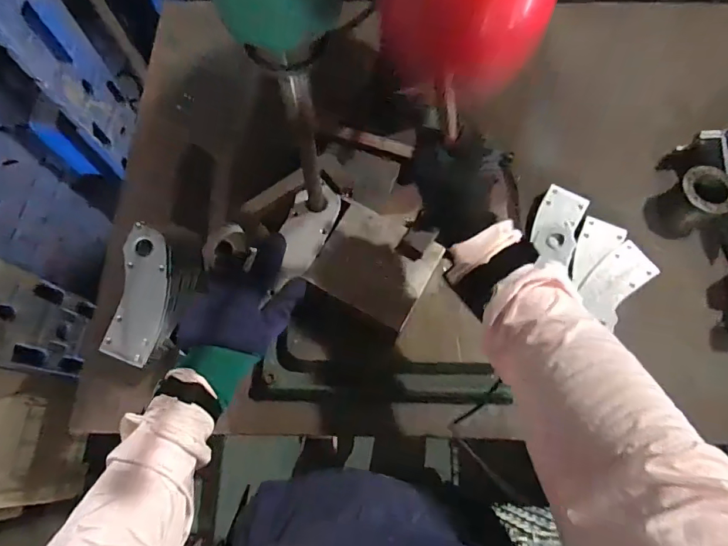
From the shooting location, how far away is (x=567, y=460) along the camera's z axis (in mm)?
325

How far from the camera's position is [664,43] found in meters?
0.78

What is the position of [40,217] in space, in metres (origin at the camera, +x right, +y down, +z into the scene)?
(-0.643, -0.110, 0.874)

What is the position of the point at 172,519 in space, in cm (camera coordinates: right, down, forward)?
(-15.8, 20.4, 36.4)

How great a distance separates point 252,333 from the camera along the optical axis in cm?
46.5

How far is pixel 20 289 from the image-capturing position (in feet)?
2.23

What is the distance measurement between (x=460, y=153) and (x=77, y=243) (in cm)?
94.2

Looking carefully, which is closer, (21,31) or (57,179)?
(21,31)

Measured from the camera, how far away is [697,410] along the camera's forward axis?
661 mm

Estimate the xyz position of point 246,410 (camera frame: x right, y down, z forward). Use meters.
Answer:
(-0.162, 0.190, 0.608)

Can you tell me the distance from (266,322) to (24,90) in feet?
2.38

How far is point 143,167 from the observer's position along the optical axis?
72.3 cm

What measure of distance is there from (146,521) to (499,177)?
22.81 inches

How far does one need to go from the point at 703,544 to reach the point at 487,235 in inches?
8.69

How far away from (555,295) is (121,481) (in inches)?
14.39

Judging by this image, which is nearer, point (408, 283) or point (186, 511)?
point (186, 511)

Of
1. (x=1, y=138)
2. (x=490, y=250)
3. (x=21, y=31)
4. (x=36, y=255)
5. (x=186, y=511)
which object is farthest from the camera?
(x=36, y=255)

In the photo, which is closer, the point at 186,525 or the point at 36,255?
the point at 186,525

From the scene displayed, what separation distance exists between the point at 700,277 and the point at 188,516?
0.75 metres

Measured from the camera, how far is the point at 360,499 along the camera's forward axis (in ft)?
1.36

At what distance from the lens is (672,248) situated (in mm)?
691

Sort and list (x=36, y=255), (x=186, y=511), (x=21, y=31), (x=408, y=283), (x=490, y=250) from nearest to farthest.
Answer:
(x=490, y=250)
(x=186, y=511)
(x=408, y=283)
(x=21, y=31)
(x=36, y=255)

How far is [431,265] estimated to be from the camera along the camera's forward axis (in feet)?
1.71
